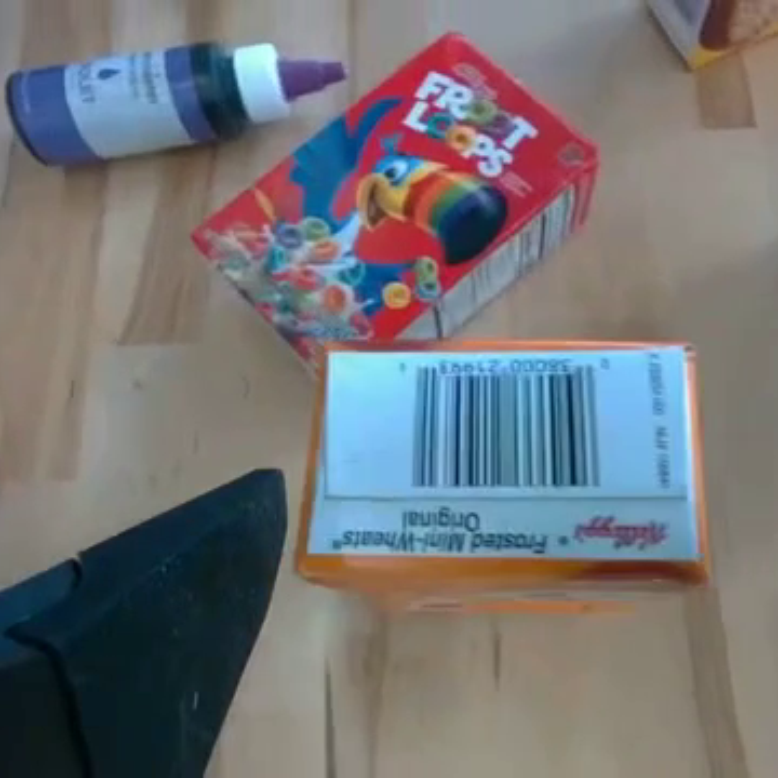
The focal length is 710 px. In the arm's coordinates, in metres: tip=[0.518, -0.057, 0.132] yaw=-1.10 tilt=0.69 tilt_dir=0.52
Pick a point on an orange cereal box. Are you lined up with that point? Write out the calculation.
Orange cereal box: at (508, 465)
Spot straight below the gripper: (558, 514)
Offset right in the image ≈ -0.008 m
Offset up in the image ≈ 0.008 m
Image right, in the arm's axes = (cos(yaw), sin(yaw)) = (cos(-1.10), sin(-1.10)) = (0.454, -0.891)
Image up, in the arm's axes = (-sin(yaw), cos(yaw)) = (0.891, 0.454)
Move = offset right · image right + offset up · image up = -0.008 · (0.454, -0.891) + 0.008 · (0.891, 0.454) = (0.003, 0.011) m
Target = tip + move = (0.518, -0.057) + (0.003, 0.011) = (0.521, -0.046) m
Length of the move = √(0.003² + 0.011²) = 0.011 m
Lined up (within 0.02 m)? 0.011 < 0.02, so yes
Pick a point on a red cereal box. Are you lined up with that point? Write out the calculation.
Red cereal box: at (400, 195)
Spot straight below the gripper: (558, 514)
Offset right in the image ≈ -0.044 m
Offset up in the image ≈ 0.114 m
Image right, in the arm's axes = (cos(yaw), sin(yaw)) = (cos(-1.10), sin(-1.10)) = (0.454, -0.891)
Image up, in the arm's axes = (-sin(yaw), cos(yaw)) = (0.891, 0.454)
Move = offset right · image right + offset up · image up = -0.044 · (0.454, -0.891) + 0.114 · (0.891, 0.454) = (0.082, 0.091) m
Target = tip + move = (0.518, -0.057) + (0.082, 0.091) = (0.600, 0.034) m
Length of the move = √(0.082² + 0.091²) = 0.122 m
Lined up (within 0.02 m)? 0.122 ≥ 0.02, so no
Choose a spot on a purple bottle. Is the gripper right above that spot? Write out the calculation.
Purple bottle: at (163, 98)
Spot straight below the gripper: (558, 514)
Offset right in the image ≈ -0.133 m
Offset up in the image ≈ 0.162 m
Image right, in the arm's axes = (cos(yaw), sin(yaw)) = (cos(-1.10), sin(-1.10)) = (0.454, -0.891)
Image up, in the arm's axes = (-sin(yaw), cos(yaw)) = (0.891, 0.454)
Move = offset right · image right + offset up · image up = -0.133 · (0.454, -0.891) + 0.162 · (0.891, 0.454) = (0.084, 0.192) m
Target = tip + move = (0.518, -0.057) + (0.084, 0.192) = (0.602, 0.135) m
Length of the move = √(0.084² + 0.192²) = 0.210 m
Lined up (within 0.02 m)? 0.210 ≥ 0.02, so no
